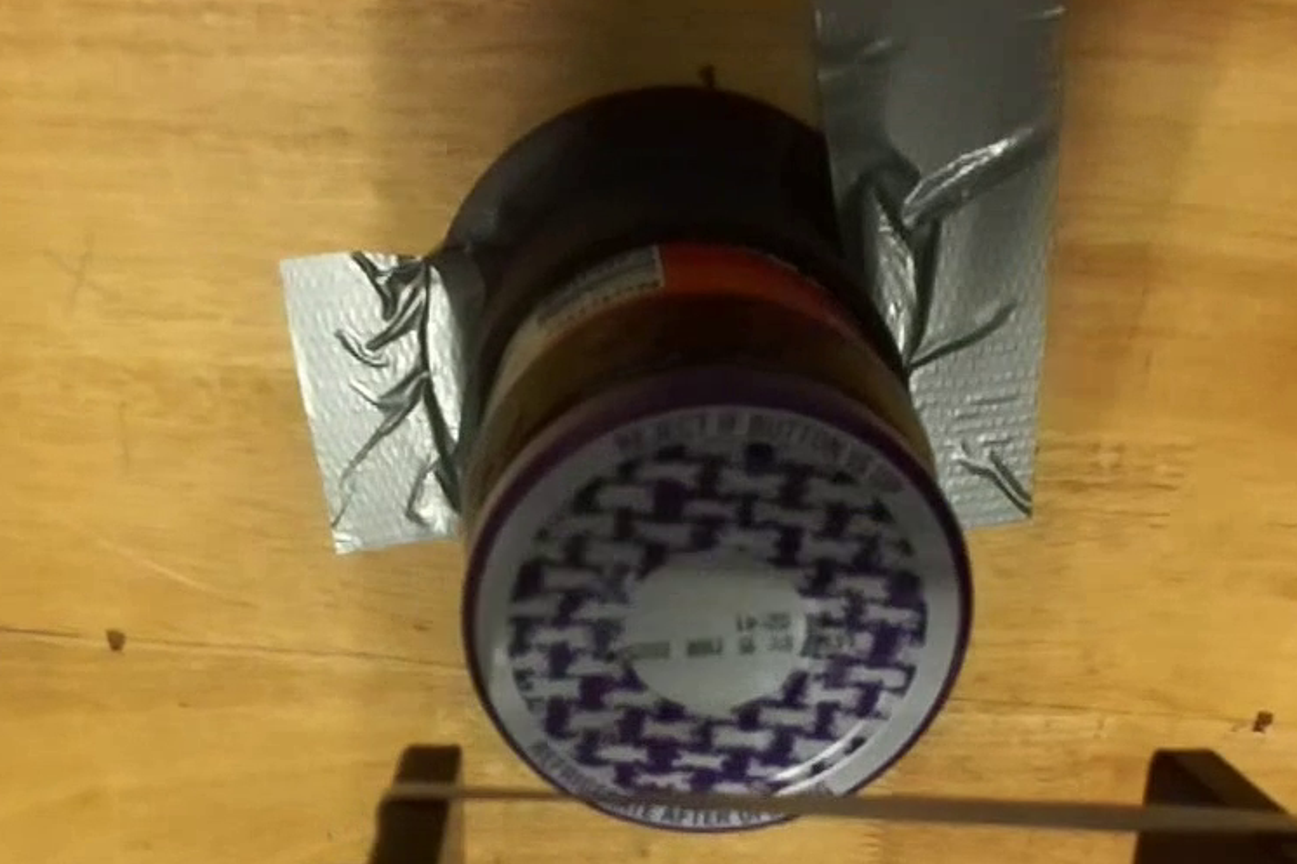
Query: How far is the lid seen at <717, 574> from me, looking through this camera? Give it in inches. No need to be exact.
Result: 6 inches or so.
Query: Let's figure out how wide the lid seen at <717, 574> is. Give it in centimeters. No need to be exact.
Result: Roughly 6 centimeters.
